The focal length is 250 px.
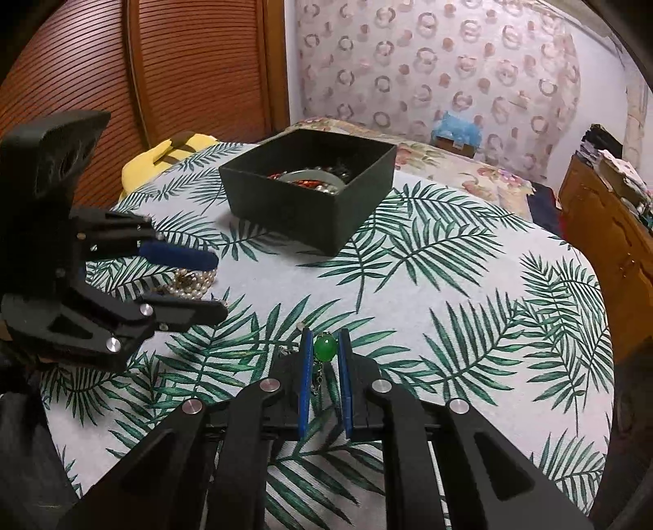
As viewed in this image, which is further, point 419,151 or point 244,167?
point 419,151

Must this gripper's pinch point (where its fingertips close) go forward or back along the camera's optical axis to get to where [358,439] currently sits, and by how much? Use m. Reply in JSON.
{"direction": "back", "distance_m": 0.062}

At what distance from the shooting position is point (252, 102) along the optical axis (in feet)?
3.382

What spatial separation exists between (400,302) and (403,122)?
203.7 centimetres

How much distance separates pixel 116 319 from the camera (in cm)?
8.8

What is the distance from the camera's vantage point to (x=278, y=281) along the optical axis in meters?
0.186

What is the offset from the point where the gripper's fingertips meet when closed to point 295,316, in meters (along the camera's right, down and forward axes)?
(-0.021, -0.009, 0.036)

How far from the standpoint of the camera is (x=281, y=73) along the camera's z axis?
1591mm

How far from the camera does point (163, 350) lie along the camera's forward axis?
0.146m

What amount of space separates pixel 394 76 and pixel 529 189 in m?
1.324

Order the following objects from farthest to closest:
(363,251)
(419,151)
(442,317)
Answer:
(419,151)
(363,251)
(442,317)

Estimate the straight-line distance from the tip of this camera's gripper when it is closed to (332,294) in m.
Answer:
0.052

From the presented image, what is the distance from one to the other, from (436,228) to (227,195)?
0.671ft

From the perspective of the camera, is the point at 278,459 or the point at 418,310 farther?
the point at 418,310

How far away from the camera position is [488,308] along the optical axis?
161 millimetres

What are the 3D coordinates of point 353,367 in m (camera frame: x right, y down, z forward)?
(0.010, 0.035, 0.090)

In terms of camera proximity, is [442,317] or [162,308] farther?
[442,317]

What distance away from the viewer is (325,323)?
16.0 centimetres

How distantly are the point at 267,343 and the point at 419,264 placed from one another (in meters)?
0.130

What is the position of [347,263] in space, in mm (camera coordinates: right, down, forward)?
(17, -9, 196)

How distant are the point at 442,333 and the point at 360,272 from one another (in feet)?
0.246

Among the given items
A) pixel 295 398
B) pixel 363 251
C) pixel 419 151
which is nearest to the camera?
pixel 295 398

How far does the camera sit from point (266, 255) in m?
0.205

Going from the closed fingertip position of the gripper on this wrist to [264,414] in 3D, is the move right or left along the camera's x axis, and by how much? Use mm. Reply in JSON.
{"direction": "left", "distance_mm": 20}

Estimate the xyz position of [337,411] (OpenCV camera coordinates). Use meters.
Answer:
(0.007, 0.074, 0.123)

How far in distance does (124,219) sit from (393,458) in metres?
0.213

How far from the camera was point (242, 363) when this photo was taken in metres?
0.142
